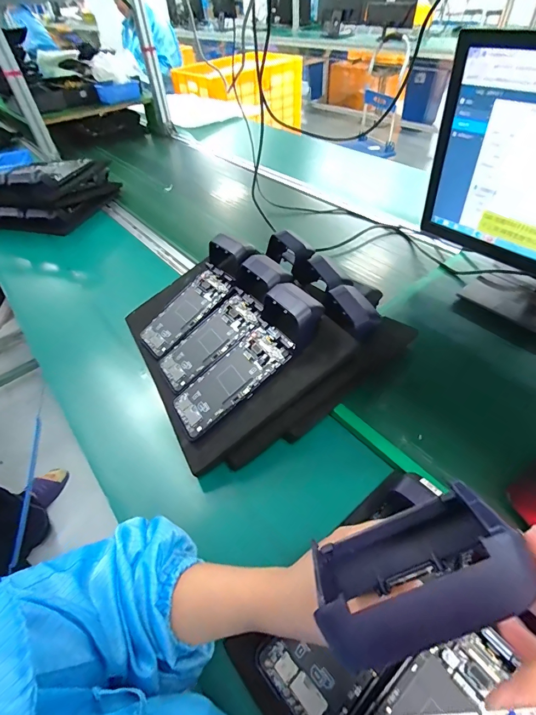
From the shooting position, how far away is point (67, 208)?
88.9 centimetres

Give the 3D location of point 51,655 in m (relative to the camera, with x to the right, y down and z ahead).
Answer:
(-0.128, 0.175, 0.207)

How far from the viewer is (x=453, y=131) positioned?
0.49 meters

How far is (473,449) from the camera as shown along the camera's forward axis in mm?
418

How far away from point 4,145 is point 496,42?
170.1 centimetres

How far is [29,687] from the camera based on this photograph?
0.15 m

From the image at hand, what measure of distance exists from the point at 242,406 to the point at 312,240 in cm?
60.5

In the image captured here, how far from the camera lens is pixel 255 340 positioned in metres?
0.46

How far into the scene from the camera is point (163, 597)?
280mm

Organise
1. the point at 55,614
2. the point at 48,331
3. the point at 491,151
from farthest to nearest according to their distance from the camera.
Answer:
the point at 48,331
the point at 491,151
the point at 55,614

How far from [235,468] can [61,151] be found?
140.3 cm

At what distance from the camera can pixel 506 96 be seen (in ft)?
1.41

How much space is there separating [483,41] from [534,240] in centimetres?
25.9

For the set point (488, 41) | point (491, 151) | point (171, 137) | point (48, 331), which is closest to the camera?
point (488, 41)

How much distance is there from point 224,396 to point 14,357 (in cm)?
150.4

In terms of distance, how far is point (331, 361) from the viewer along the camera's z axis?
41.6 centimetres

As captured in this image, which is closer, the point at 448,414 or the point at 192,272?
the point at 448,414

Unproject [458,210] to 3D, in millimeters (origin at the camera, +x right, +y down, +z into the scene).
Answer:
(303, -234, 560)

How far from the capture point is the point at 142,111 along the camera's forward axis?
4.885 feet

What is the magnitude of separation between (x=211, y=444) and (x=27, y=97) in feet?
4.41

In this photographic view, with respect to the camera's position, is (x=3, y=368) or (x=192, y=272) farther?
(x=3, y=368)

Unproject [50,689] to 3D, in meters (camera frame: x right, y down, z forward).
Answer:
(-0.119, 0.181, 0.192)

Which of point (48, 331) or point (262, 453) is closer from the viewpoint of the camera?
point (262, 453)
